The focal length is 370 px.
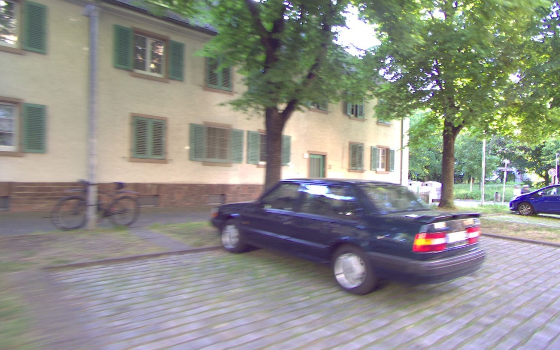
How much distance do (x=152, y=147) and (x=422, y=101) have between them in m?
11.6

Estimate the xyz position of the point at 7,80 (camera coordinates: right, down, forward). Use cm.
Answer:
(-757, -253, 1049)

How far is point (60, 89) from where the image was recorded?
37.1 feet

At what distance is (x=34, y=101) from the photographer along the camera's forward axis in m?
10.9

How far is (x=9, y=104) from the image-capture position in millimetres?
10710

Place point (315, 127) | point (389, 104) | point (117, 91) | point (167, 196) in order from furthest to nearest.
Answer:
point (315, 127)
point (389, 104)
point (167, 196)
point (117, 91)

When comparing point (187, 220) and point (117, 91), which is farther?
point (117, 91)

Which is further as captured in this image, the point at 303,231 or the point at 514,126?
the point at 514,126

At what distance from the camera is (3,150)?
33.9 feet

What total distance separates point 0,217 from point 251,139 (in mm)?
9035

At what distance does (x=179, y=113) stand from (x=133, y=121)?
1747 mm

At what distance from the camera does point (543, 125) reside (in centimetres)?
1487

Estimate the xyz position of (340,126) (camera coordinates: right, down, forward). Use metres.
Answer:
(3.14, -2.42, 19.57)

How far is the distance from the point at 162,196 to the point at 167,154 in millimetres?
1445

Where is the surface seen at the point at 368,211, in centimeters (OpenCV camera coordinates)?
(110, 43, 465)

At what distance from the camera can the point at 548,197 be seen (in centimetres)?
1603

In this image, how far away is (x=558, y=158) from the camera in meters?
42.5

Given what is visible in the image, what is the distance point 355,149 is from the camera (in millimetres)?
20282

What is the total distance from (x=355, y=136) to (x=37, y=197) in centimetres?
1489

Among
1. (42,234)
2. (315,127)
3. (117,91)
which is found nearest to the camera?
(42,234)

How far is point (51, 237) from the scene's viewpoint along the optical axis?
267 inches

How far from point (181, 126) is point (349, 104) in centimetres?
946

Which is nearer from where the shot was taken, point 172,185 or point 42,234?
point 42,234
